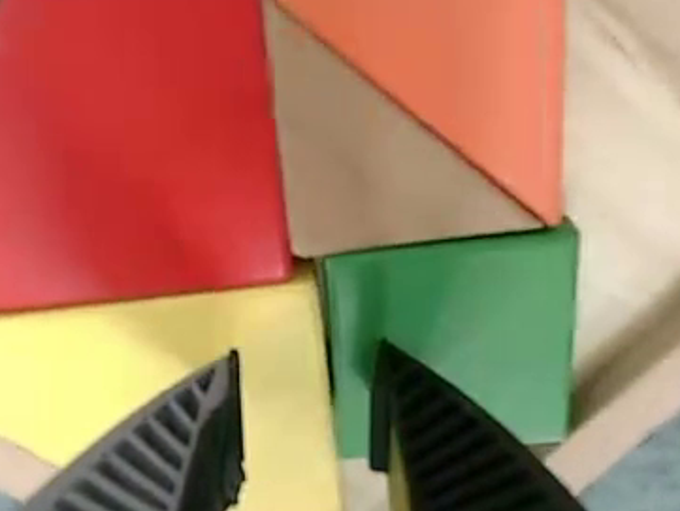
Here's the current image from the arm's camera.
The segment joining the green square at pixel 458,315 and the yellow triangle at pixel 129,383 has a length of 5 cm.
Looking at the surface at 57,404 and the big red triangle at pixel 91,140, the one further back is the surface at 57,404.
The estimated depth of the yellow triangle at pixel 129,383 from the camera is 14 cm.
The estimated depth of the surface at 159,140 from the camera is 12 cm.
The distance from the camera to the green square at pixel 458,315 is 13 cm.
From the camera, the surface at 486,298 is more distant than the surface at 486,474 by 3 cm.
